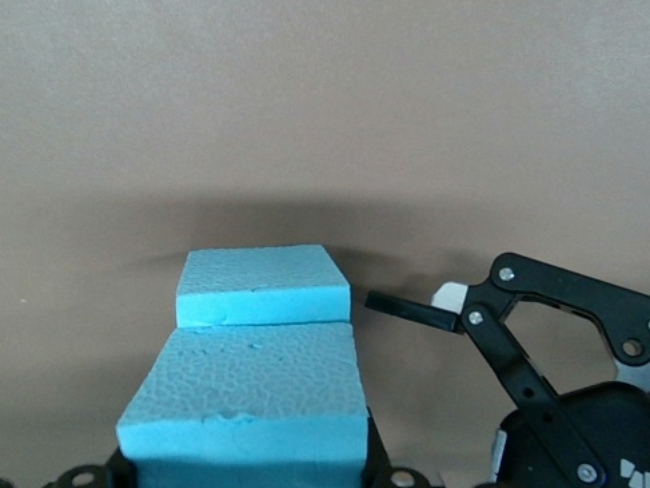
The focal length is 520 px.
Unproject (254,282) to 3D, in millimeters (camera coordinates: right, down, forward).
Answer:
(-24, 13, 174)

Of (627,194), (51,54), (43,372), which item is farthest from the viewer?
(627,194)

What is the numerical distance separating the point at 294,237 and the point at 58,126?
0.352ft

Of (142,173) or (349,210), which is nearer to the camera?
(142,173)

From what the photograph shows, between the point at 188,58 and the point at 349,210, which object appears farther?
the point at 349,210

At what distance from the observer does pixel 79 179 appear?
204 mm

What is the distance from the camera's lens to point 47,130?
0.20m

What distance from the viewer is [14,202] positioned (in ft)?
0.66

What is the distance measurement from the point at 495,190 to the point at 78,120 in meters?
0.18

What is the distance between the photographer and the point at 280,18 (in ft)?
0.67

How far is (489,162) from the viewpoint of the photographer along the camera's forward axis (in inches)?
9.49

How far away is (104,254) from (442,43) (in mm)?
170

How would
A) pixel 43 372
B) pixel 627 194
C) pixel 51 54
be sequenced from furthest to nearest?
pixel 627 194 → pixel 43 372 → pixel 51 54

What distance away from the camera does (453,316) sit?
187mm

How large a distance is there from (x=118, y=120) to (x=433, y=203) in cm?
14.1

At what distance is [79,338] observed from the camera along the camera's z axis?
221 mm

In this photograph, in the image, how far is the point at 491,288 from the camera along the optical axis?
18.2 cm

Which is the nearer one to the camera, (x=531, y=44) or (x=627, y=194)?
(x=531, y=44)

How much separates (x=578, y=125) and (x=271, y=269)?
0.529ft

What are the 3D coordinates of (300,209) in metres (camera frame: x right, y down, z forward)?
(-0.011, -0.015, 0.228)

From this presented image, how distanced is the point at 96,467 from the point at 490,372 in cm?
20.6

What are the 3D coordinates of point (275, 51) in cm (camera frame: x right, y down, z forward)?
(-2.0, -7.8, 20.8)

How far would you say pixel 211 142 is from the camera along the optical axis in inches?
8.34
